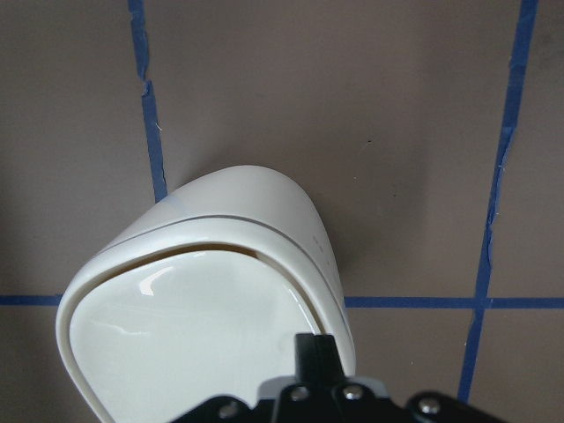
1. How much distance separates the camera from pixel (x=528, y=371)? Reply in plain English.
Pixel (x=528, y=371) appears at a camera distance of 33.8 centimetres.
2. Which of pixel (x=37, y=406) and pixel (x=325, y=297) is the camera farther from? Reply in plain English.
Between pixel (x=37, y=406) and pixel (x=325, y=297), the object deeper in the scene is pixel (x=37, y=406).
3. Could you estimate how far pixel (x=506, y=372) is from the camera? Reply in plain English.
Seen from the camera, pixel (x=506, y=372) lies at a depth of 33.9 centimetres.
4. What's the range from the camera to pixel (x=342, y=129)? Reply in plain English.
The estimated depth of pixel (x=342, y=129) from the camera is 27.5 centimetres.
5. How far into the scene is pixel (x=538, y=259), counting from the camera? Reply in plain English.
Pixel (x=538, y=259) appears at a camera distance of 30.1 centimetres.
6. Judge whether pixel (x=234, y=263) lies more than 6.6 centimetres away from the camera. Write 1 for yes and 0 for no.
1
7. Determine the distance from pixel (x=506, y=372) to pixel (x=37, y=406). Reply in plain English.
The distance of pixel (x=506, y=372) from pixel (x=37, y=406) is about 42.5 centimetres.
